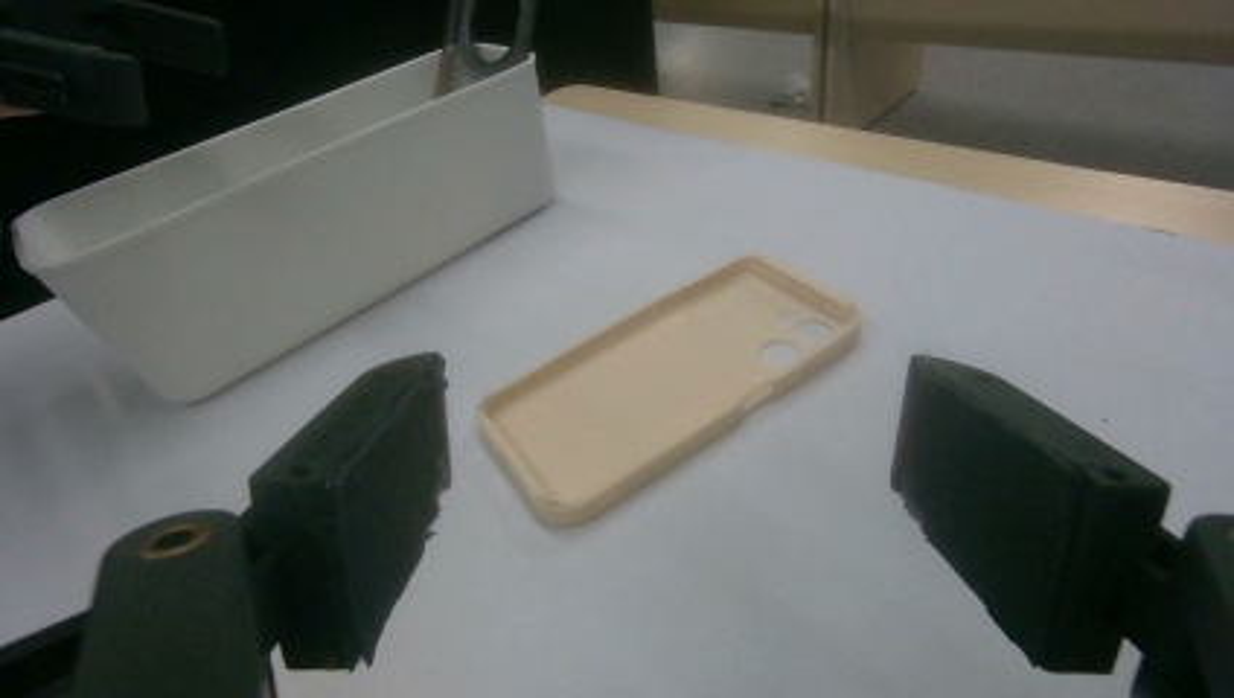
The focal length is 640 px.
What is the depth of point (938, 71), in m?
2.197
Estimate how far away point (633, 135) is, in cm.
50.4
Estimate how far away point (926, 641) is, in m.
0.187
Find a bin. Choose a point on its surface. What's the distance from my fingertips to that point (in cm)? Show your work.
Where the fingertips would meet: at (666, 385), depth ≈ 11.2 cm
Bin: at (289, 248), depth ≈ 32.3 cm
Forward = object depth - fingertip depth = 32.3 - 11.2 = 21.1 cm
Right of the fingertips ≈ -17.6 cm
Down from the fingertips ≈ -5.8 cm
Distance = sqrt(forward^2 + right^2 + down^2) = sqrt(21.1^2 + (-17.6)^2 + (-5.8)^2) = 28.1 cm
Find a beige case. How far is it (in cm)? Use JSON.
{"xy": [670, 379], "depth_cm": 28.6}
